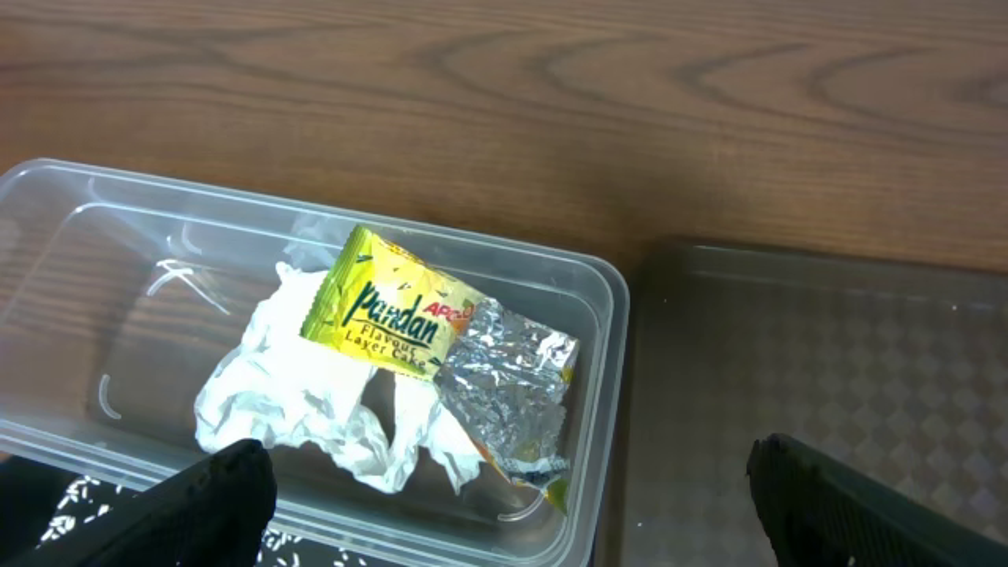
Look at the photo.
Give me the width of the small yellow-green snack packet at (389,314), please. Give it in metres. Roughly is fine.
0.06m.
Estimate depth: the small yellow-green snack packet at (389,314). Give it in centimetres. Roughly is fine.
24cm.
